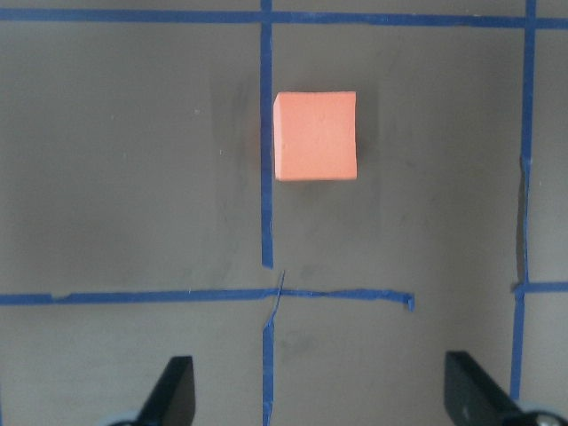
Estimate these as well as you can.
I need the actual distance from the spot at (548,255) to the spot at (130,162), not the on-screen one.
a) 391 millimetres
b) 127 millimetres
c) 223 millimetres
a)
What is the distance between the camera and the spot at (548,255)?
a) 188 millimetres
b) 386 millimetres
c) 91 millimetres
b)
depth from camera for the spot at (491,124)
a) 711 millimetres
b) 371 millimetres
b)
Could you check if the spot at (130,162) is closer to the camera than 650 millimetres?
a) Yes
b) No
a)
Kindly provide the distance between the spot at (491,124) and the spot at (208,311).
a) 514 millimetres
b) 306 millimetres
b)
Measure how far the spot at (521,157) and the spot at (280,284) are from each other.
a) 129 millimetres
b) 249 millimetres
b)
